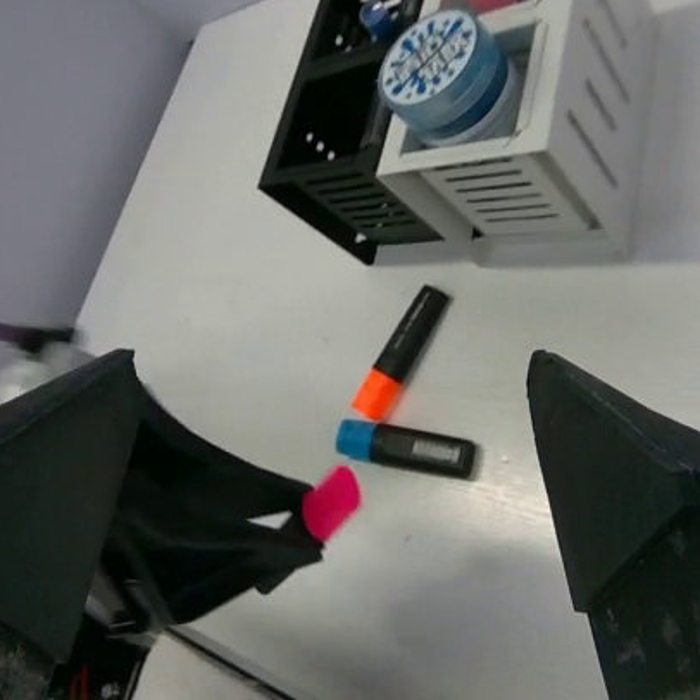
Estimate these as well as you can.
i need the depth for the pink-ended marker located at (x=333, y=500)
Roughly 0.344 m
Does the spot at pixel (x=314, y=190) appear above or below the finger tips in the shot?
Above
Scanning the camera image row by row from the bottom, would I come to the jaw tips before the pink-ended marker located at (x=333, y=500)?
No
